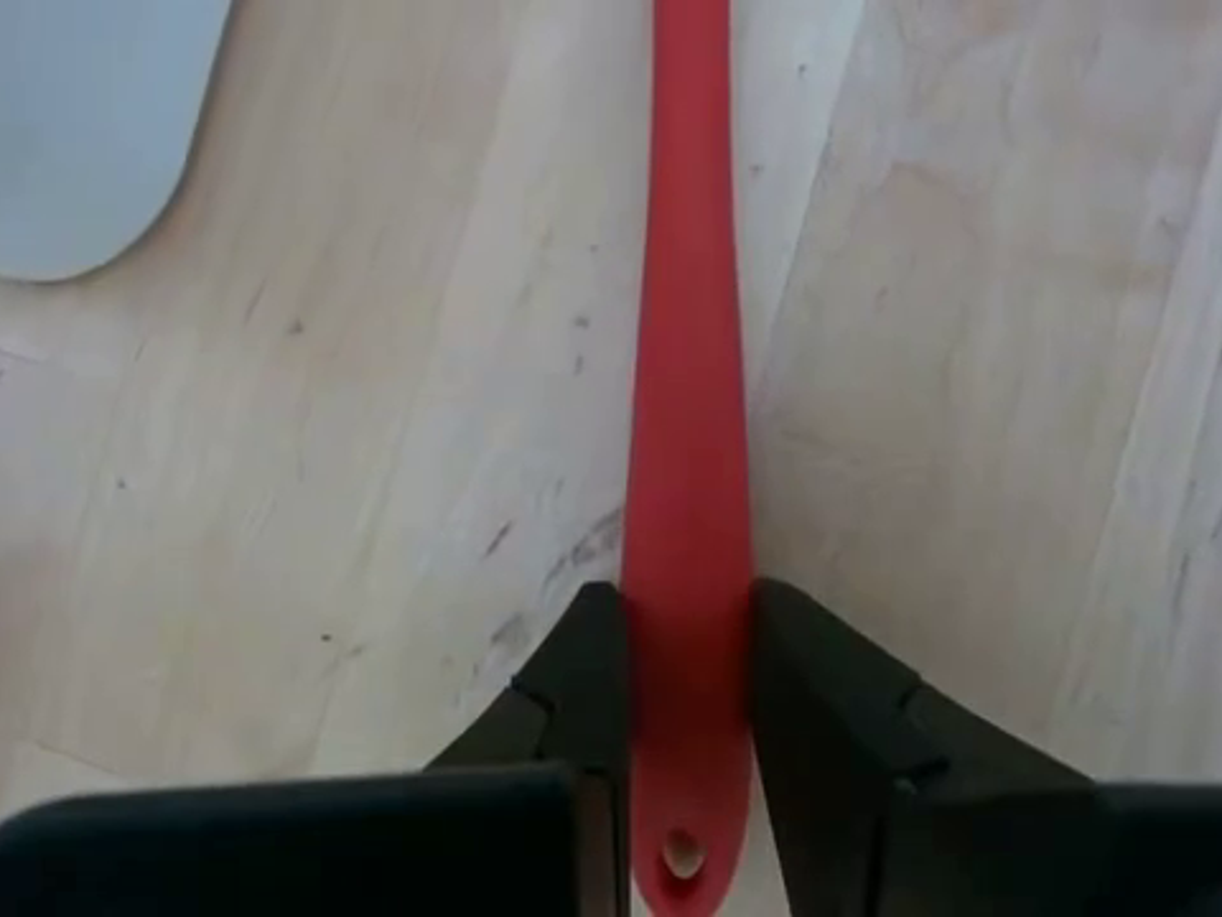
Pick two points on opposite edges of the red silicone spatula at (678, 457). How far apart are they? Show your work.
True span ≈ 1.2 cm
Edges: (632, 457), (744, 457)
Span in the image = 744 − 632 = 112 px
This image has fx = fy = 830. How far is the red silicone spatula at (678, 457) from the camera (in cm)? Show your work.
Distance from the camera = focal length × true span / span in the image = 830 × 1.2 / 112 = 8.9 cm
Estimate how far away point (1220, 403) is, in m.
0.086
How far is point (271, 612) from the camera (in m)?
0.099
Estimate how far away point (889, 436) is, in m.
0.090
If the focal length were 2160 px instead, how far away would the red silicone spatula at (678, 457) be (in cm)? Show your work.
Distance from the camera = focal length × true span / span in the image = 2160 × 1.2 / 112 = 23.1 cm
